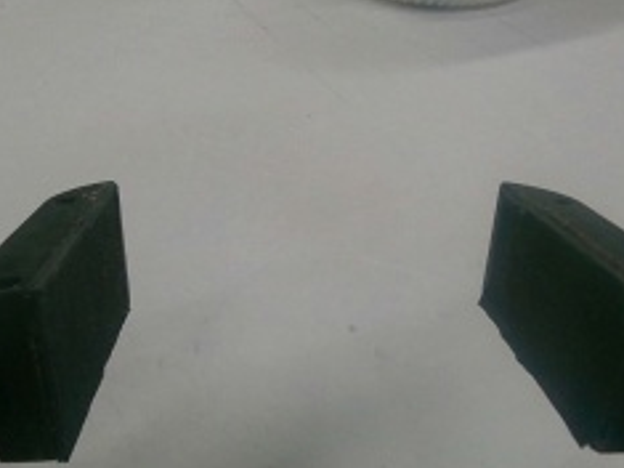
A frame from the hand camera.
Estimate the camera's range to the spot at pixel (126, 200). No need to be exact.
The depth is 0.19 m.

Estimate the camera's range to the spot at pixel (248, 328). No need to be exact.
The depth is 0.15 m.

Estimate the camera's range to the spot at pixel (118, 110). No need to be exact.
The depth is 0.22 m.

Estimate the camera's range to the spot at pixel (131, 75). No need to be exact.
The depth is 0.24 m.

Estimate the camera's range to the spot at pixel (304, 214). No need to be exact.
The depth is 0.19 m.

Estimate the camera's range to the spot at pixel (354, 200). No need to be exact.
The depth is 0.20 m.

